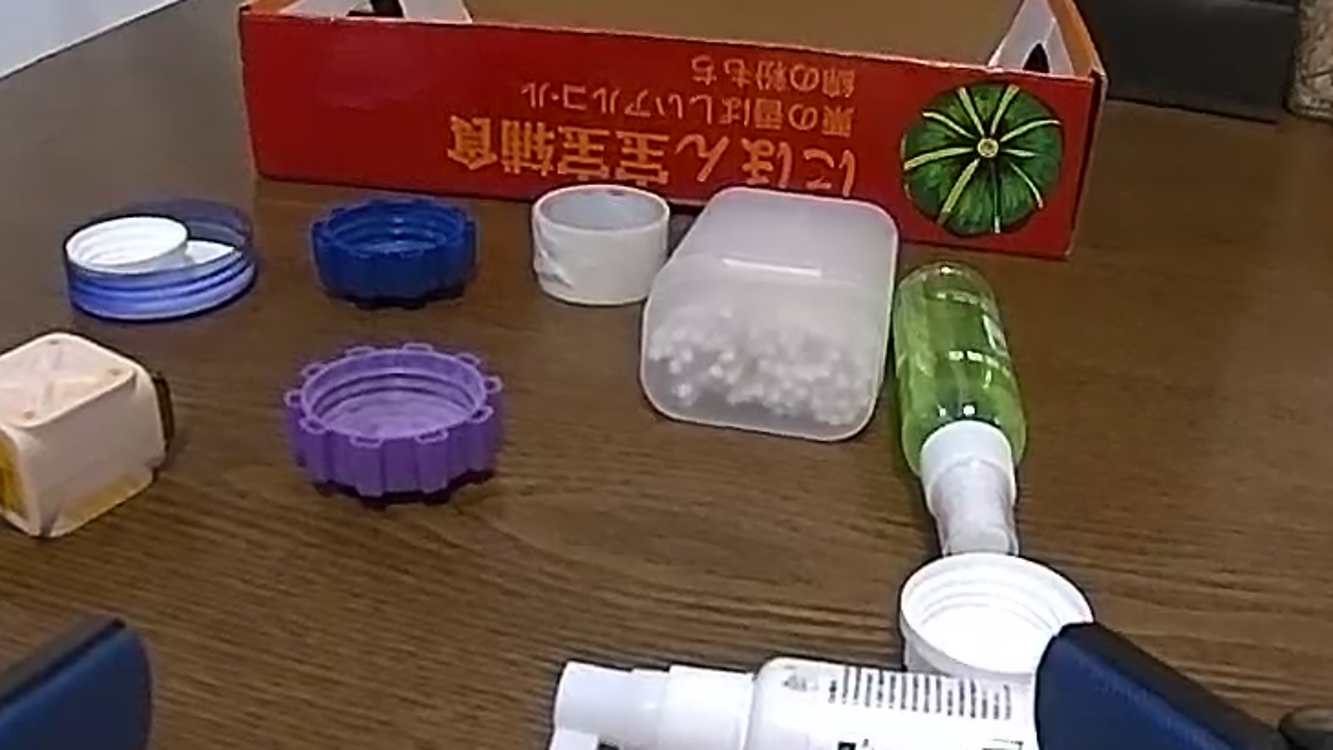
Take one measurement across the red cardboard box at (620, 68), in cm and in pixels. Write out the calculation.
True size ≈ 33.4 cm
Edges: (240, 30), (1094, 116)
Apparent size = √((1094 − 240)² + (116 − 30)²) = 858 px
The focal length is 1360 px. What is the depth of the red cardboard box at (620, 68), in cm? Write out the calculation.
Depth = focal length × true size / apparent size = 1360 × 33.4 / 858 = 52.9 cm
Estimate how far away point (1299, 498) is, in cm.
35.2
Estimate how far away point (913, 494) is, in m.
0.352
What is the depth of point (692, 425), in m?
0.384
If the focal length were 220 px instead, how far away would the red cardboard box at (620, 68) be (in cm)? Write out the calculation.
Depth = focal length × true size / apparent size = 220 × 33.4 / 858 = 8.6 cm
